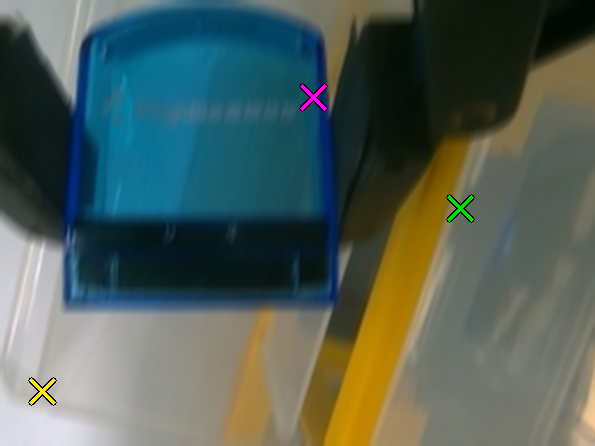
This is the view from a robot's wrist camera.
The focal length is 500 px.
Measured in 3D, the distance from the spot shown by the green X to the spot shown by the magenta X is 0.05 m.
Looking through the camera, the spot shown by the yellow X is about 0.12 m away.
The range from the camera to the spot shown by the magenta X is 0.08 m.
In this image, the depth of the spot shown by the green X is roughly 0.12 m.
